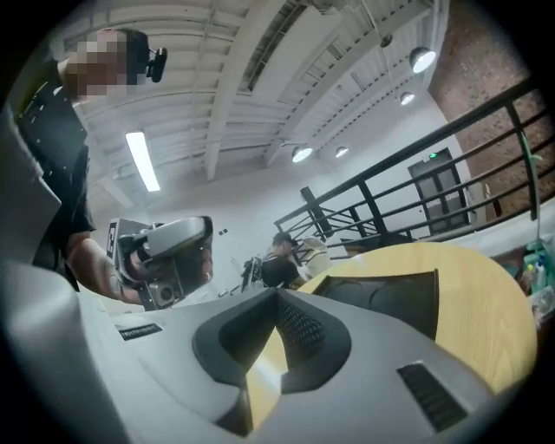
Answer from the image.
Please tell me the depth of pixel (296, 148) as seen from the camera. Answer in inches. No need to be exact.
Somewhere near 146 in.
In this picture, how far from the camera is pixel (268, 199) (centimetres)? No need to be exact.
The depth is 539 cm.
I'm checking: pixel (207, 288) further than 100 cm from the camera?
yes
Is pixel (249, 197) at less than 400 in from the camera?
yes
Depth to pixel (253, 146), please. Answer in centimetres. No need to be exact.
Depth: 464 cm.
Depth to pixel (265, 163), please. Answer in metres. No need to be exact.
Somewhere near 5.73 m.
